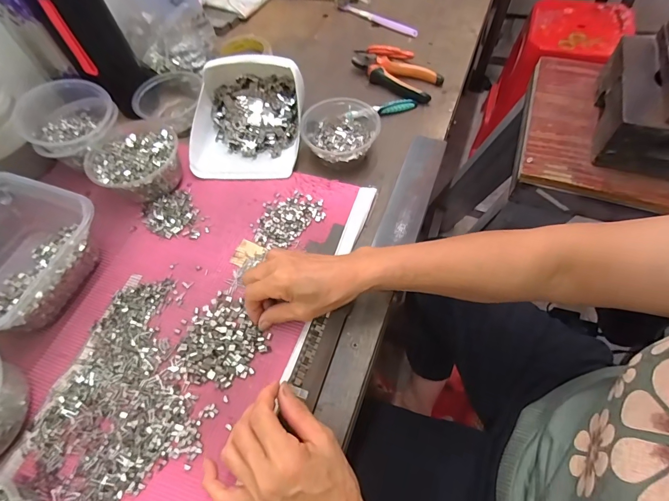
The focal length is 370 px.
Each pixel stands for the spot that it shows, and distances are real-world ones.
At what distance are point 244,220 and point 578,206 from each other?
0.489m

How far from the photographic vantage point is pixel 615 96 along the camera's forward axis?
20.52 inches

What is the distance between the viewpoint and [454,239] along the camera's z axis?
0.385 metres

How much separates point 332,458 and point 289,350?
122mm

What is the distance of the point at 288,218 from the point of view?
0.469 metres

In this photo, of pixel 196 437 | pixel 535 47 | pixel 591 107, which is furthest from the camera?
pixel 535 47

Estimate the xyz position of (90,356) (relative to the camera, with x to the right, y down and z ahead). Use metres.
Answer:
(-0.261, 0.114, 0.397)

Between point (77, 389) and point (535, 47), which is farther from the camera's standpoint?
point (535, 47)

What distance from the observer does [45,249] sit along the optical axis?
46.8cm

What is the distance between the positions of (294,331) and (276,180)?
0.215 meters

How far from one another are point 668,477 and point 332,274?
0.272m

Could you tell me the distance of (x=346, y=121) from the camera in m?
0.535

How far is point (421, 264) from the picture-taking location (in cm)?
36.4

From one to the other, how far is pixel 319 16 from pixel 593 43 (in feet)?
2.803

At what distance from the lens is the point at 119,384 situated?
379 mm

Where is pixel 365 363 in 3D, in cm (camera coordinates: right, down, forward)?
(3.3, 12.0, 39.4)

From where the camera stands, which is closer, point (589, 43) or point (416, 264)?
point (416, 264)

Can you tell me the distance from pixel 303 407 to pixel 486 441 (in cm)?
34.5

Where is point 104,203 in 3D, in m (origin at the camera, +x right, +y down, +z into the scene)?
(-0.311, -0.063, 0.500)

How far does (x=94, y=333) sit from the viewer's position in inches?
16.16

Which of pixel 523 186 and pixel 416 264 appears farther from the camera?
pixel 523 186

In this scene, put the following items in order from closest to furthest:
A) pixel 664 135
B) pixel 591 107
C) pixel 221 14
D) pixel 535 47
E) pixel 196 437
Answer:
pixel 196 437 < pixel 664 135 < pixel 591 107 < pixel 221 14 < pixel 535 47

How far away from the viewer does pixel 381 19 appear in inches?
27.27
